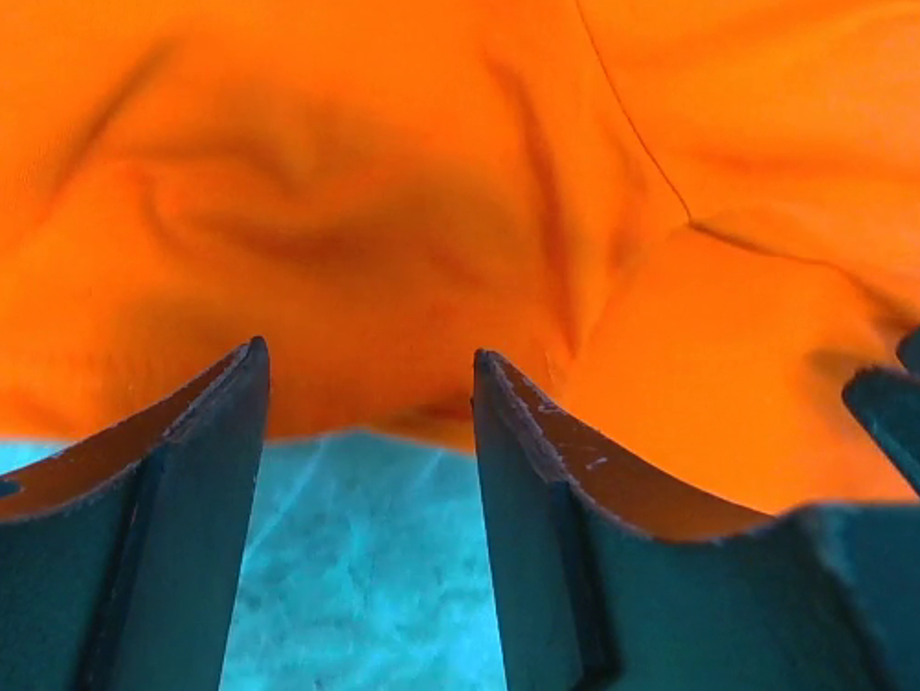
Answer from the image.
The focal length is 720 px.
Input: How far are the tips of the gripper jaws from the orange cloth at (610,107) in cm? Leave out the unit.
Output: 8.1
